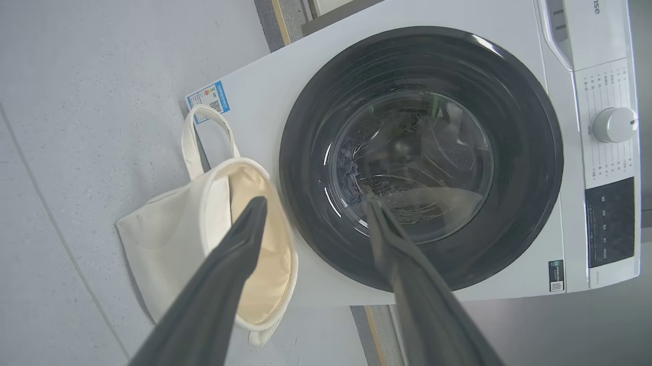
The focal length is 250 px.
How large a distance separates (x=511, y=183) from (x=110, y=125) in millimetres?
740

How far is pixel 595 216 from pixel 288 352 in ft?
2.89

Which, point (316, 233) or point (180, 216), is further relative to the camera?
point (316, 233)

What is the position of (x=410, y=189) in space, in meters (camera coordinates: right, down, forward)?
(0.178, 0.025, 0.519)

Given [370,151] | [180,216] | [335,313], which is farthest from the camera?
[335,313]

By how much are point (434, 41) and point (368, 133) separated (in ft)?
0.64

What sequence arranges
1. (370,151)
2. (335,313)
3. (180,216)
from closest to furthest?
1. (180,216)
2. (370,151)
3. (335,313)

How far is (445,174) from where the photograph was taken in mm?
480

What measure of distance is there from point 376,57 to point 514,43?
21.2cm

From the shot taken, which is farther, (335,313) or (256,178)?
(335,313)

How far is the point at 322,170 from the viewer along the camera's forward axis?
0.52 metres

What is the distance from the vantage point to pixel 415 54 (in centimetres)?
40.7

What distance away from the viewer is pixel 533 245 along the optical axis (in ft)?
1.50

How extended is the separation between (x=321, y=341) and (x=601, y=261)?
94.9 cm

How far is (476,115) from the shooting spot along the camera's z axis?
1.373ft

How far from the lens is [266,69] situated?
50.0cm

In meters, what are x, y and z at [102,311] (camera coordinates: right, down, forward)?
(-0.361, 0.220, 0.394)

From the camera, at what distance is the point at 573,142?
40.0 centimetres

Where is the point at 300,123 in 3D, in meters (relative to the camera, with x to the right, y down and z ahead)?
(-0.044, -0.101, 0.471)

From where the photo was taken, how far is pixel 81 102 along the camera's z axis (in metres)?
0.44

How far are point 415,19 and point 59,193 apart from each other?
2.083 feet

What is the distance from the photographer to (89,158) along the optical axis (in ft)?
1.42

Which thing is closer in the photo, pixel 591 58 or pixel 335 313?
pixel 591 58
